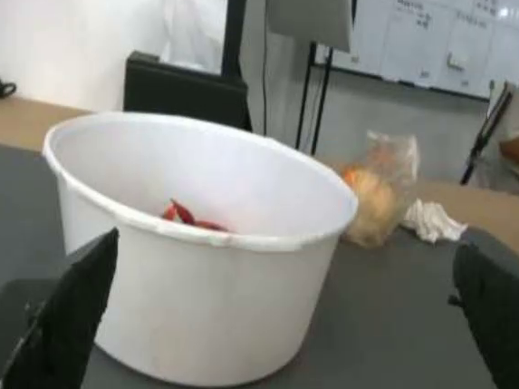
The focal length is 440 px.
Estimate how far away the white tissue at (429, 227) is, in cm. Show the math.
Physical size ≈ 4.8 cm
Opposite edges: (421, 239), (443, 210)
Size in pixels = √((443 - 421)² + (239 - 210)²) = 36 px
Distance = focal length · physical size / size in pixels = 440 · 4.8 / 36 = 58.7 cm
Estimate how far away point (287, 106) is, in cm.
308.7
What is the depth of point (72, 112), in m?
0.762
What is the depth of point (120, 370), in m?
0.293
